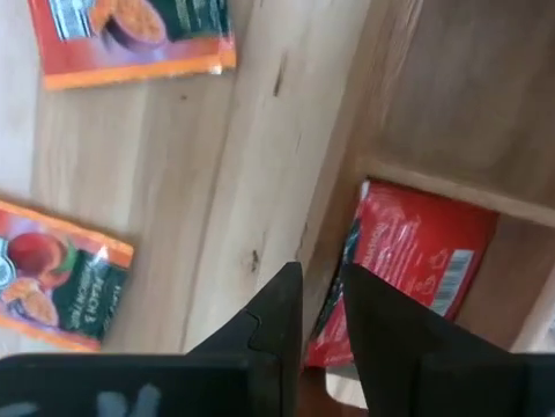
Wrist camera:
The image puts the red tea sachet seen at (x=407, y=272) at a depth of 0.106m.
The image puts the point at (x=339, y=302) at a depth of 0.104m.
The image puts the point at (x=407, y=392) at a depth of 0.063m.
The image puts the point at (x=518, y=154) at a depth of 0.140m.
